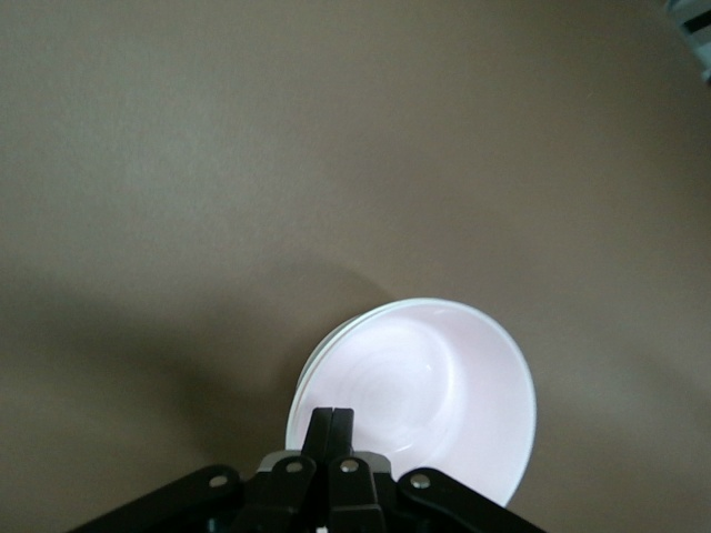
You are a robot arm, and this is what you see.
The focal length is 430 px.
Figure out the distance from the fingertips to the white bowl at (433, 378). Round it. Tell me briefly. Measured from the fingertips, the white bowl at (433, 378) is 9 centimeters away.
